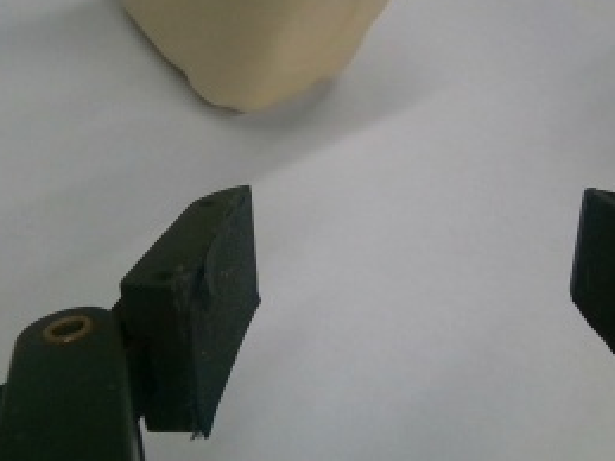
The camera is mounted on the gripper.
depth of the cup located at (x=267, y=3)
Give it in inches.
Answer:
About 6.1 inches from the camera.
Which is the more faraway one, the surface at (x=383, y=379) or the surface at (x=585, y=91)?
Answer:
It's the surface at (x=585, y=91).
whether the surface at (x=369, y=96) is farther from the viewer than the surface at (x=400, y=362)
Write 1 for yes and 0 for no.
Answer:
1
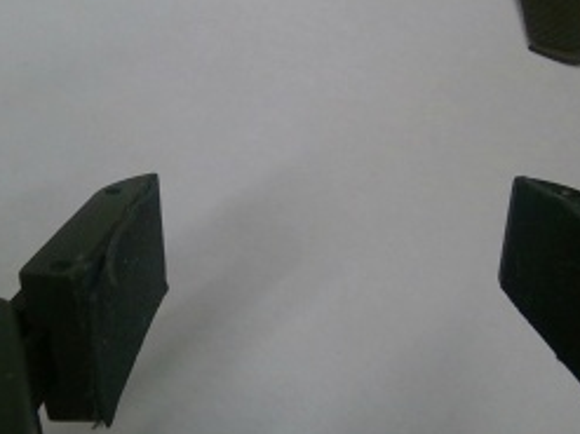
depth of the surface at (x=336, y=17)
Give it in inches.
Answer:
About 9.0 inches from the camera.
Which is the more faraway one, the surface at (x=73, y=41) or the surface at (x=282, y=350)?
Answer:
It's the surface at (x=73, y=41).
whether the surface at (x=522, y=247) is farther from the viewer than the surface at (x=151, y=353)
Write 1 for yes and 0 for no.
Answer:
0
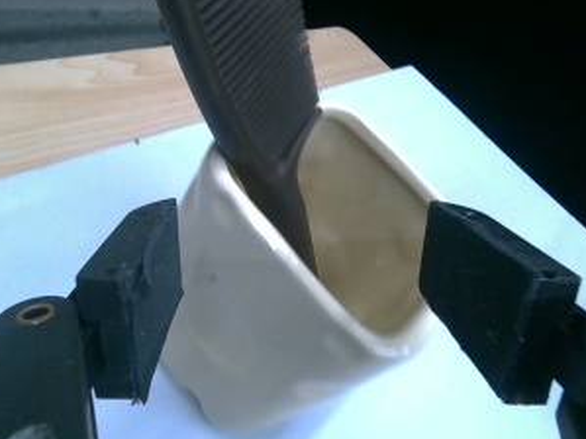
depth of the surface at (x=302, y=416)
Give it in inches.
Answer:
About 8.1 inches from the camera.
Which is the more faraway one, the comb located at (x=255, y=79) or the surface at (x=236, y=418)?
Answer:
It's the surface at (x=236, y=418).
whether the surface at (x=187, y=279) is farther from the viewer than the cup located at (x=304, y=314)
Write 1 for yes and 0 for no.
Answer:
1
